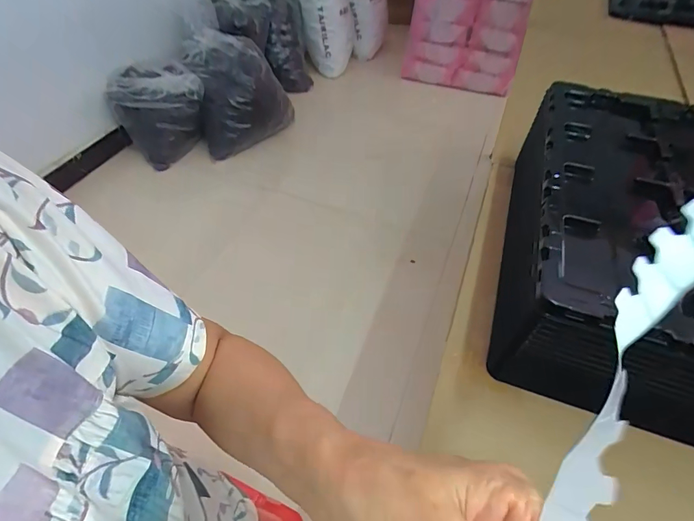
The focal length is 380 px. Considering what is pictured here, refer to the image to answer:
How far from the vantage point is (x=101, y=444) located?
0.209 meters

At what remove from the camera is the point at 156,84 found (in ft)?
5.003

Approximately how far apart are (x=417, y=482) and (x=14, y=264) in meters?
0.214

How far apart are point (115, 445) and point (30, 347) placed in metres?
0.072

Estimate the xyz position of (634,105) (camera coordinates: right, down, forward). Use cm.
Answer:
(34.2, -18.4, 45.6)

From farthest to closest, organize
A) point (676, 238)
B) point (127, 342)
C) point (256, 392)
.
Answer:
1. point (256, 392)
2. point (127, 342)
3. point (676, 238)

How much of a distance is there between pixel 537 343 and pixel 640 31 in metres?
1.001

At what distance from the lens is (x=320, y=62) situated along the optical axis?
2.188 m

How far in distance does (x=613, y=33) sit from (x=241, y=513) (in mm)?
1245

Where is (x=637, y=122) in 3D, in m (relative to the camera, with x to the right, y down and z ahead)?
(0.334, -0.159, 0.443)

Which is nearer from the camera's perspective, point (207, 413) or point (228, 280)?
point (207, 413)

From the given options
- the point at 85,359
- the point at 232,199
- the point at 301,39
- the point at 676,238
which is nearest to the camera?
the point at 676,238

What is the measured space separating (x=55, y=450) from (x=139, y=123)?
1.633 metres

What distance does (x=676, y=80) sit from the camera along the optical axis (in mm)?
846

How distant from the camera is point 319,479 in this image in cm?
19.1

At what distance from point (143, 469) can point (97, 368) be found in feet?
0.222

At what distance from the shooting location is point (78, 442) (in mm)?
201

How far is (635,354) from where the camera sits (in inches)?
10.96

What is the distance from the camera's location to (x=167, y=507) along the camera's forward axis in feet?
0.796

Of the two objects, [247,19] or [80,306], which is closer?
[80,306]

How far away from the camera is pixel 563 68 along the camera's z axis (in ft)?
3.139

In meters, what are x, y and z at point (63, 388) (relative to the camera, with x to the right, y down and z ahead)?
(-0.142, 0.064, 0.193)

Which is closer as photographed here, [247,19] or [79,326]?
[79,326]
